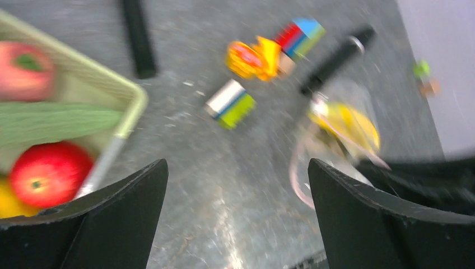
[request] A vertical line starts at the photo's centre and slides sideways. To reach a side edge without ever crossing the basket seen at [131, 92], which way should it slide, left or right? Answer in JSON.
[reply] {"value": "right"}
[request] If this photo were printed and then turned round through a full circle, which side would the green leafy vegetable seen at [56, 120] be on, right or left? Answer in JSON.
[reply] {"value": "left"}
